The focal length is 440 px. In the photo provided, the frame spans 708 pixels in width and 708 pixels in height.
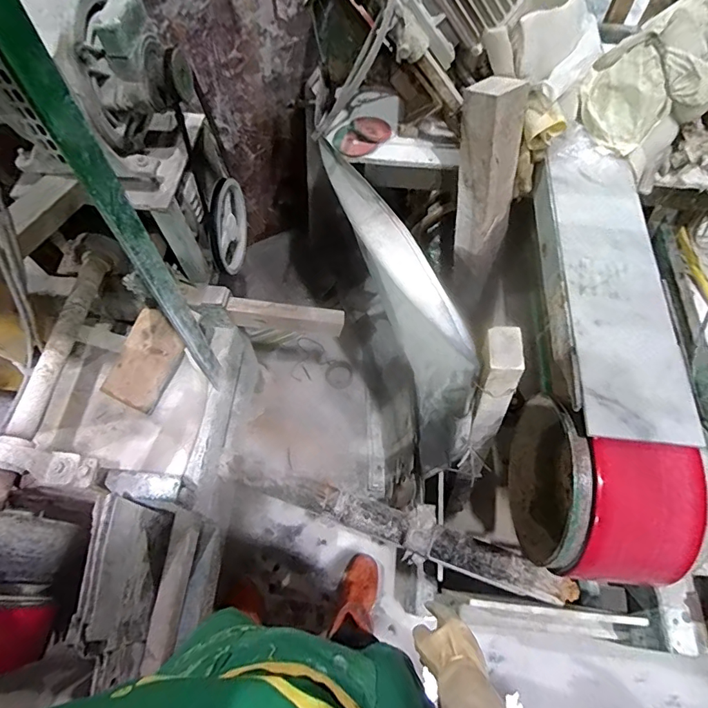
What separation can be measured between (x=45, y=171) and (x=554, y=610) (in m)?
1.176

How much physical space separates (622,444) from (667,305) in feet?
0.838

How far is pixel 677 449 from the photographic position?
1.902ft

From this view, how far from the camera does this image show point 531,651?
1115 mm

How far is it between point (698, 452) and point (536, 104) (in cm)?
62.2

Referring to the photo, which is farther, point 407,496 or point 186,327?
point 407,496

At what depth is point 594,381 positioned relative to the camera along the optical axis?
24.39 inches

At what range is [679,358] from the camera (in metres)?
0.644

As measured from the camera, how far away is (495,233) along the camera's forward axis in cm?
93.3

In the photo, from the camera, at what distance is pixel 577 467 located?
596mm

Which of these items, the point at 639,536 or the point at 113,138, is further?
the point at 113,138

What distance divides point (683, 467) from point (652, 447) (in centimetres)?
4.6

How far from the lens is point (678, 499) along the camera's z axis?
22.33 inches

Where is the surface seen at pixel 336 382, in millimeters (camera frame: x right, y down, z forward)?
(-56, 91, 1448)

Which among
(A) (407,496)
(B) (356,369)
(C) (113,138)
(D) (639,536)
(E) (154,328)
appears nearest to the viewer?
(D) (639,536)

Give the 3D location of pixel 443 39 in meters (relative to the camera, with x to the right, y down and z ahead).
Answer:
(0.155, -0.545, 0.770)

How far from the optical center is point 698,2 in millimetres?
953

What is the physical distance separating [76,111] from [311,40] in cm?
86.3

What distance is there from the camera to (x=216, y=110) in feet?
3.827

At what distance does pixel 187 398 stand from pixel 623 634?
3.184 ft

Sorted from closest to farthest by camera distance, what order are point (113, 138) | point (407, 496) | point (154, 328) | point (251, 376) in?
point (113, 138) < point (154, 328) < point (407, 496) < point (251, 376)

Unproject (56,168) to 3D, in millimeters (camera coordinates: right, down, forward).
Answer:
(-513, -320, 766)

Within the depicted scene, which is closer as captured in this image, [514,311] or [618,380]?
[618,380]
